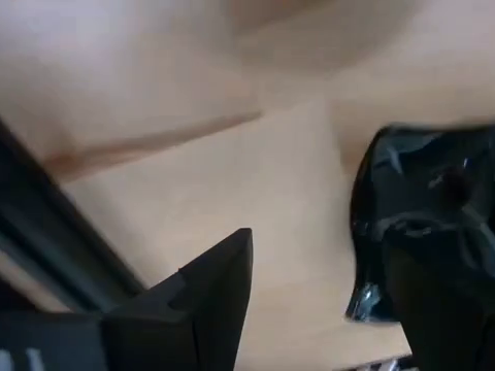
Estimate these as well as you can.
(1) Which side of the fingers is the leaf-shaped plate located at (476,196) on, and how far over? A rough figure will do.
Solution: Best guess: 6 centimeters right.
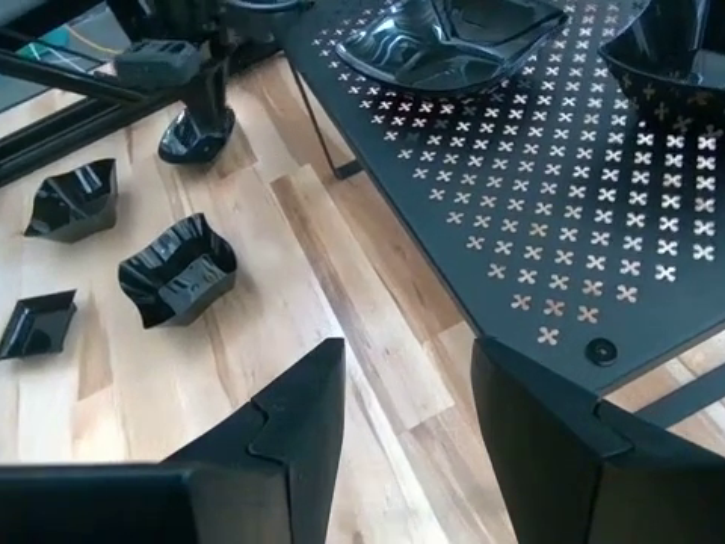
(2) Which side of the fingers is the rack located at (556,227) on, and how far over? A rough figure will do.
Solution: Best guess: 6 centimeters right.
